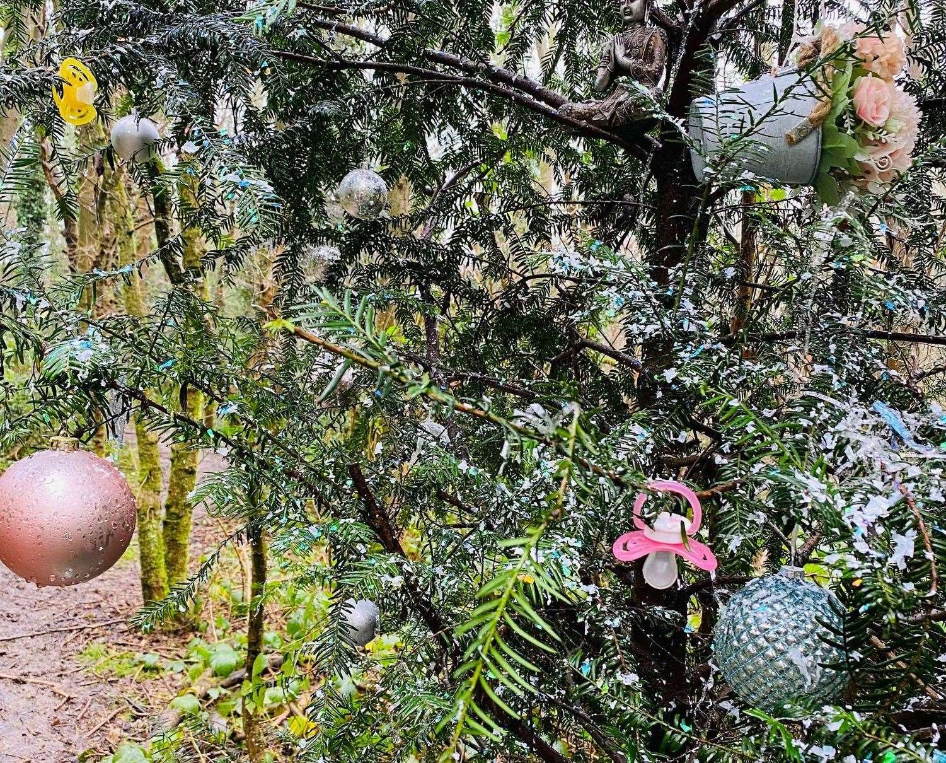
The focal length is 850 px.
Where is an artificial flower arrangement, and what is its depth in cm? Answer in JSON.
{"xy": [863, 111], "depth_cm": 58.2}
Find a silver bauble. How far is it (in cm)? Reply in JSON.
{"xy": [781, 641], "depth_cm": 44.6}
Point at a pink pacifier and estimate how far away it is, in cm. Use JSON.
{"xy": [665, 538], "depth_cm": 44.8}
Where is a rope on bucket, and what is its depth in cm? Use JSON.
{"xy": [820, 81], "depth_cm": 58.4}
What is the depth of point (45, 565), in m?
0.659
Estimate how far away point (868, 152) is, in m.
0.595
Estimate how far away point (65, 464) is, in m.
0.660
